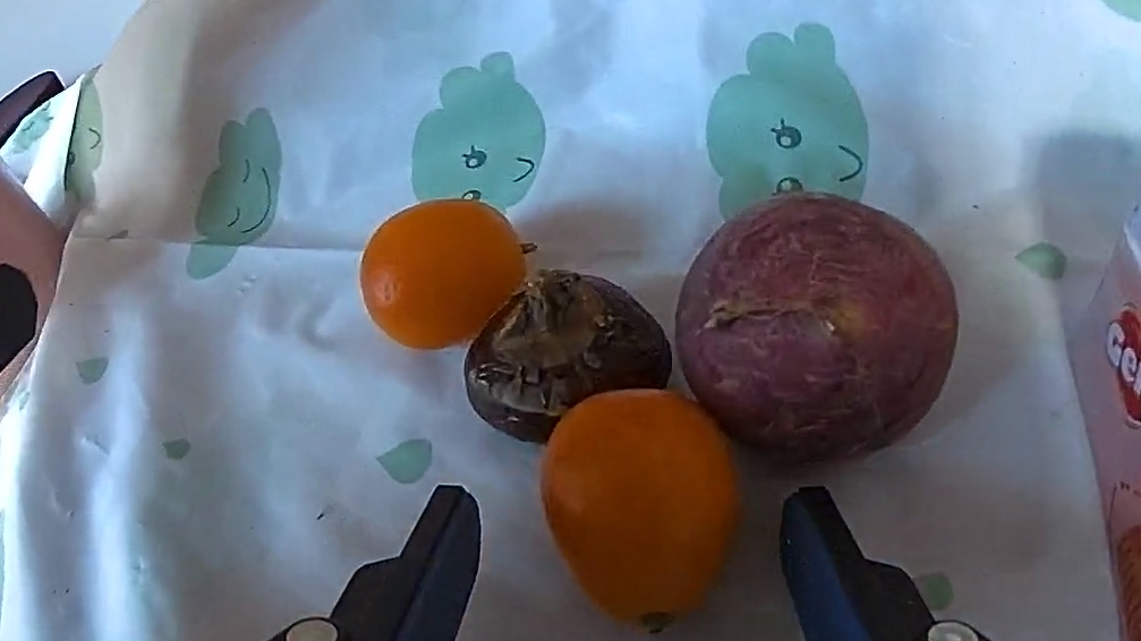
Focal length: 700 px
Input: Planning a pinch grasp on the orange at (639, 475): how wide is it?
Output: 3.2 cm
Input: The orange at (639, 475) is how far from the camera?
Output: 10.6 cm
